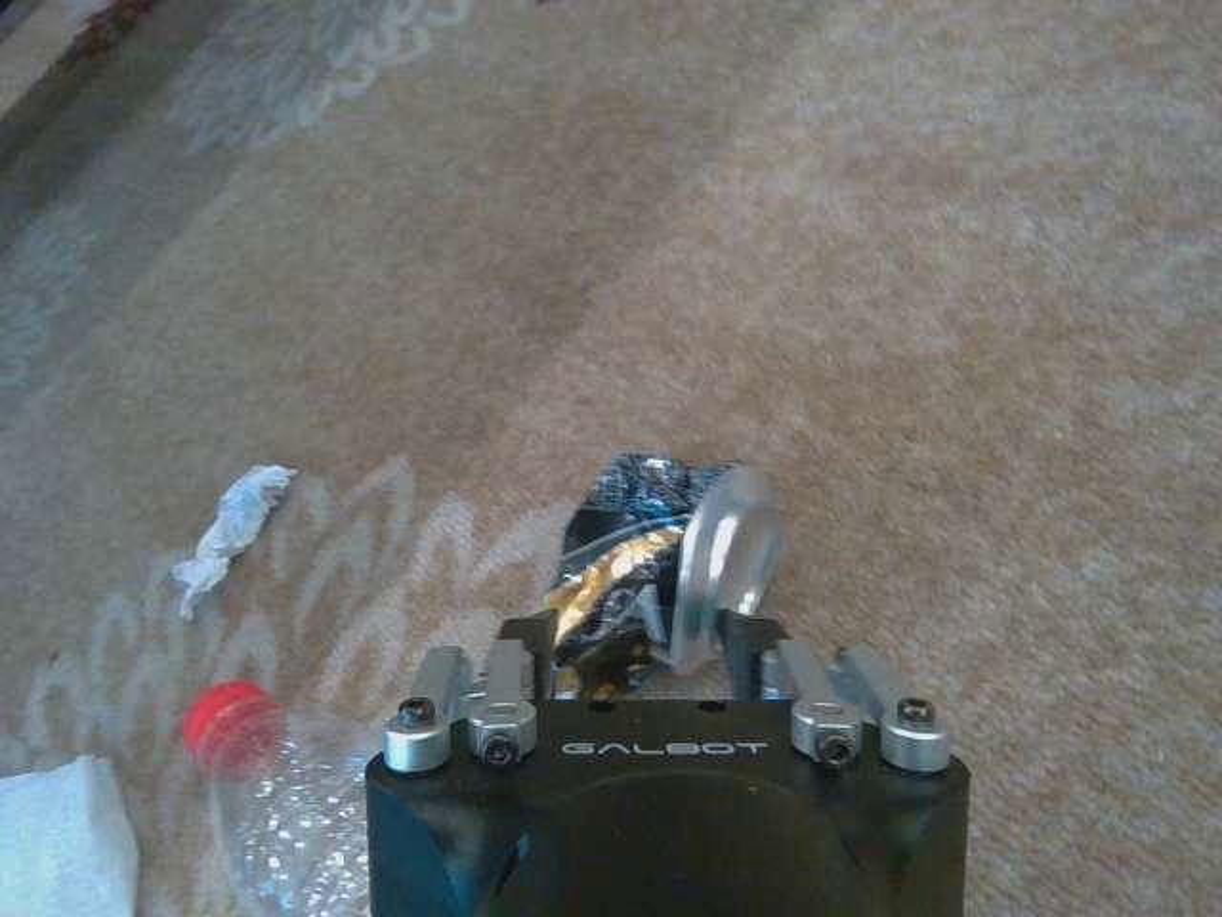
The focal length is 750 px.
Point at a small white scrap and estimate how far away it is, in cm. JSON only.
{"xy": [235, 533], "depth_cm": 37.1}
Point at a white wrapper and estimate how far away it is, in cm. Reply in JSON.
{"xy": [58, 849], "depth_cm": 29.8}
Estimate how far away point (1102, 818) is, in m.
0.188
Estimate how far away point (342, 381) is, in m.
0.406
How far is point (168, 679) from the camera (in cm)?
35.6
